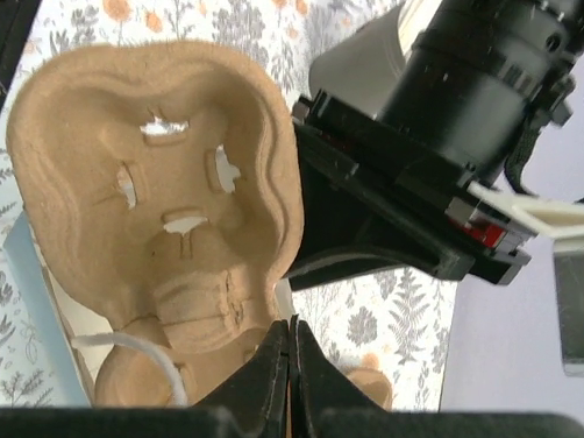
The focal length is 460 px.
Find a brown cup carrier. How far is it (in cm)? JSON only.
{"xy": [129, 140], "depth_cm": 19.9}
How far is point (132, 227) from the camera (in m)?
0.208
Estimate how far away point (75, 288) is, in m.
0.179
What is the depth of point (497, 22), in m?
0.164
